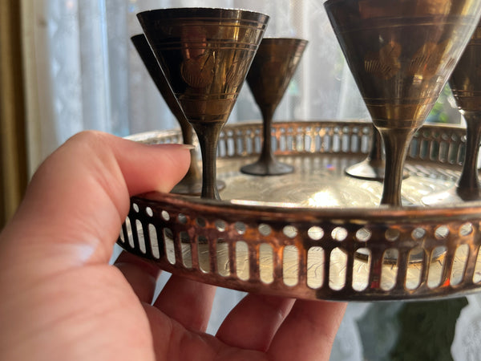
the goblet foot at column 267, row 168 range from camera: 39 centimeters
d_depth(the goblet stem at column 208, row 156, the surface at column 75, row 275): 6 centimeters
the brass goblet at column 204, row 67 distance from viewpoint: 26 centimeters
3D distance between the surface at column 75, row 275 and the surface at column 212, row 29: 10 centimeters
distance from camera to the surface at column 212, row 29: 25 centimeters
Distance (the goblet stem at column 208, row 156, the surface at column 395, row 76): 9 centimeters
